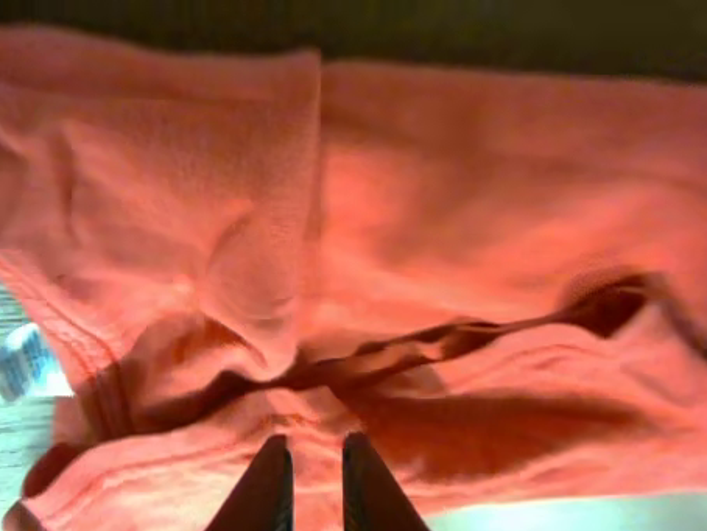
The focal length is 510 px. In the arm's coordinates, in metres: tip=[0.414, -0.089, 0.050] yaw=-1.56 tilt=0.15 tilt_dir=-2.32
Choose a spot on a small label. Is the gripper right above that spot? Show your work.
Small label: at (25, 362)
Spot straight below the gripper: (304, 348)
Offset right in the picture ≈ -0.073 m
Offset up in the picture ≈ -0.010 m
Picture right, in the arm's axes = (cos(yaw), sin(yaw)) = (cos(-1.56), sin(-1.56)) = (0.011, -1.000)
Picture up, in the arm's axes = (-sin(yaw), cos(yaw)) = (1.000, 0.011)
Move = offset right · picture right + offset up · picture up = -0.073 · (0.011, -1.000) + (-0.010) · (1.000, 0.011) = (-0.011, 0.073) m
Target = tip + move = (0.414, -0.089) + (-0.011, 0.073) = (0.403, -0.016) m
Distance to move = √((-0.011)² + 0.073²) = 0.074 m
Lined up (within 0.02 m)? 0.074 ≥ 0.02, so no
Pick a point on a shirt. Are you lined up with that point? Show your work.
Shirt: at (446, 203)
Spot straight below the gripper: (304, 348)
Offset right in the picture ≈ 0.027 m
Offset up in the picture ≈ 0.041 m
Picture right, in the arm's axes = (cos(yaw), sin(yaw)) = (cos(-1.56), sin(-1.56)) = (0.011, -1.000)
Picture up, in the arm's axes = (-sin(yaw), cos(yaw)) = (1.000, 0.011)
Move = offset right · picture right + offset up · picture up = 0.027 · (0.011, -1.000) + 0.041 · (1.000, 0.011) = (0.041, -0.027) m
Target = tip + move = (0.414, -0.089) + (0.041, -0.027) = (0.455, -0.116) m
Distance to move = √(0.041² + (-0.027)²) = 0.049 m
Lined up (within 0.02 m)? 0.049 ≥ 0.02, so no
